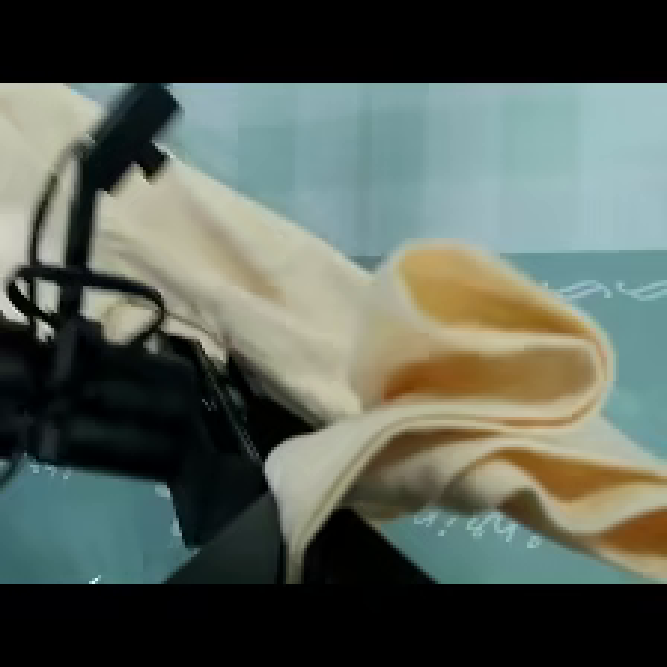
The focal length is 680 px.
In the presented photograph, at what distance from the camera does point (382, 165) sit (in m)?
0.395

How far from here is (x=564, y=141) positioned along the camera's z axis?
14.02 inches

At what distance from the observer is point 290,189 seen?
0.417 m

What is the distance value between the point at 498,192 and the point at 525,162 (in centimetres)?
2.0

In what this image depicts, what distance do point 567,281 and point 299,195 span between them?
0.162 metres

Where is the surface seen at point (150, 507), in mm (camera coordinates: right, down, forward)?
(-94, 93, 463)

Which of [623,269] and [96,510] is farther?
[96,510]

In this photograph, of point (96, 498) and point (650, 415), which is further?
point (96, 498)

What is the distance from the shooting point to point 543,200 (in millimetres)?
362

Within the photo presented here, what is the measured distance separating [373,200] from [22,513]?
1.119ft

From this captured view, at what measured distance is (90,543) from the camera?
485 mm

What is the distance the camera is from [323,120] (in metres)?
0.407

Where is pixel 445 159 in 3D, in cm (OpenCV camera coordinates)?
(8.7, -11.8, 38.1)

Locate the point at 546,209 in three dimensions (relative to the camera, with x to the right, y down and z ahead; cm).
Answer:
(13.6, -8.5, 36.2)

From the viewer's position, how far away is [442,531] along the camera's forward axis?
0.386 m

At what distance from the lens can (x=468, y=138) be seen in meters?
0.375

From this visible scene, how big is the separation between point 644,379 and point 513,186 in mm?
122

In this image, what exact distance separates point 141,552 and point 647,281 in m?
0.350

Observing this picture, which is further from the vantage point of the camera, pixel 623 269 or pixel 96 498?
pixel 96 498

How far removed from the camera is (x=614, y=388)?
354 mm

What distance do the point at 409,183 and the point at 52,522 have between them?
34.3cm
